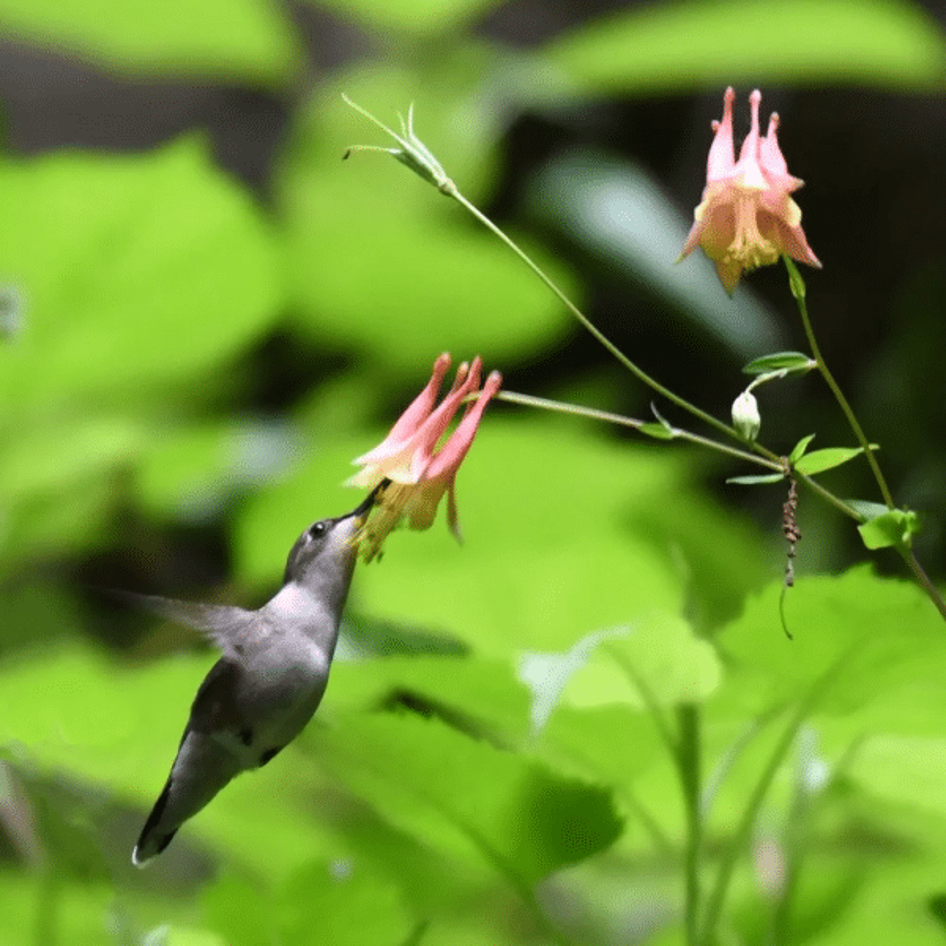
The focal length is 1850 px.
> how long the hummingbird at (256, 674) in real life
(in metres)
0.088 metres.
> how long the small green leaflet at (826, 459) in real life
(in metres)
0.016 metres.
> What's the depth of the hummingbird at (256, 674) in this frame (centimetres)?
35.6 centimetres.
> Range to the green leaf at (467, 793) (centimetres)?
39.4 centimetres.
